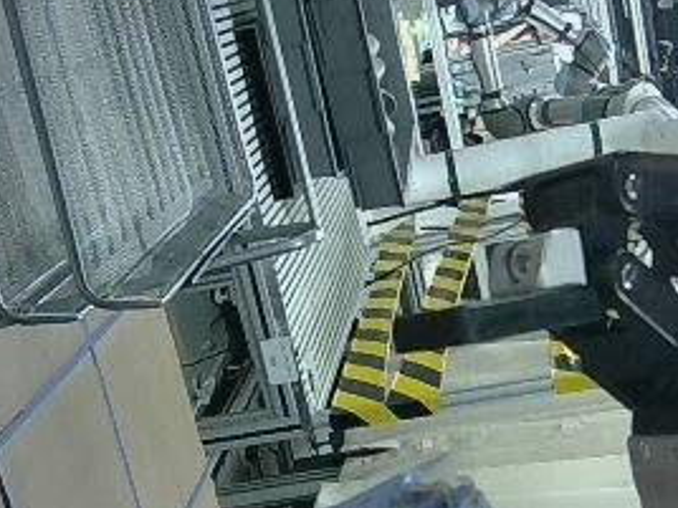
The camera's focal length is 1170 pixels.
From the lens, the point at (97, 489) is about 105.1 centimetres away.
Weighing the point at (590, 357) against the point at (158, 54) for camera distance, the nearer is the point at (590, 357).
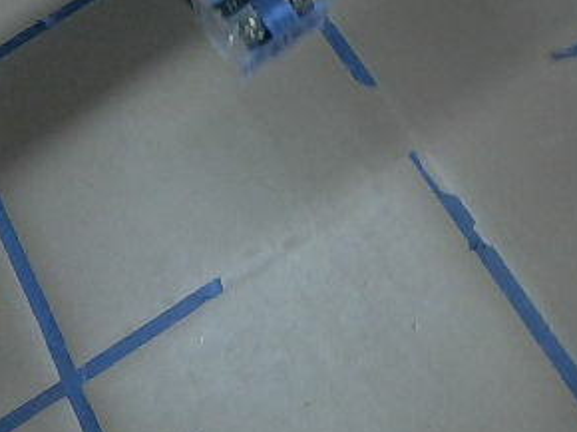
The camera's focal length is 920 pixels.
From the lens, the point at (271, 425) is about 52.0 centimetres away.
Weighing the point at (536, 130) against the point at (162, 126) for camera distance, the nearer is the point at (536, 130).
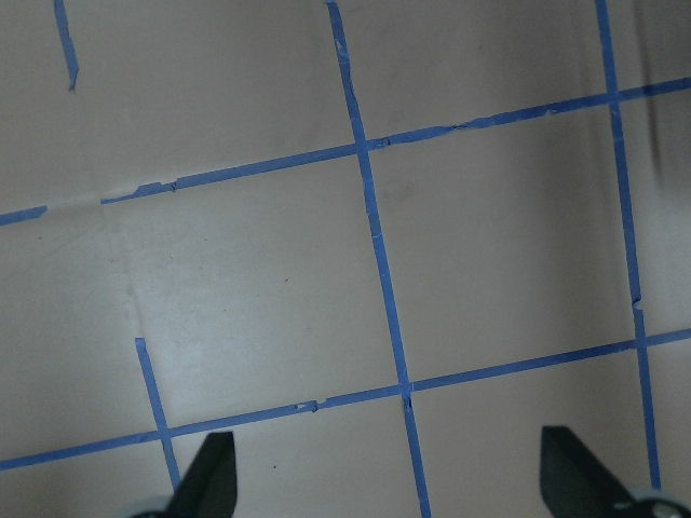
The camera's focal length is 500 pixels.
From the lens, the point at (339, 41) is about 45.2 centimetres away.
